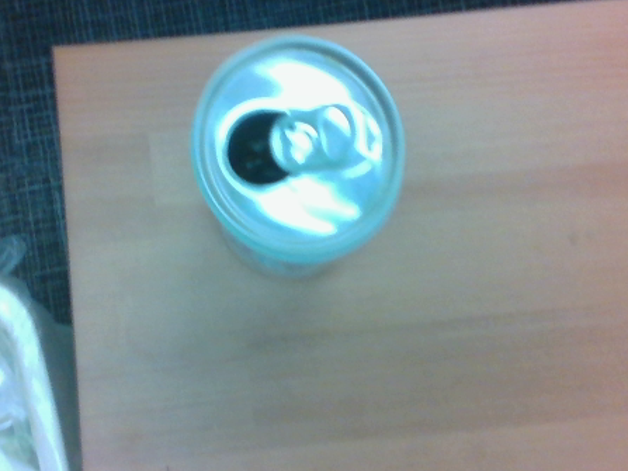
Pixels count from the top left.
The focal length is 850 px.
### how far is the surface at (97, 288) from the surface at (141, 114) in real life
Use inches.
My estimate is 3.0 inches.

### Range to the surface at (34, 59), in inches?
The surface at (34, 59) sits about 33.2 inches away.

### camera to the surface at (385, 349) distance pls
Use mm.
It's roughly 355 millimetres from the lens.

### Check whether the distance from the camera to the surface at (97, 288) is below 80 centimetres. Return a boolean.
True

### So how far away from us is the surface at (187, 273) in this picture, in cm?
35.5 centimetres from the camera.

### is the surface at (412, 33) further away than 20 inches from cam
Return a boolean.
False

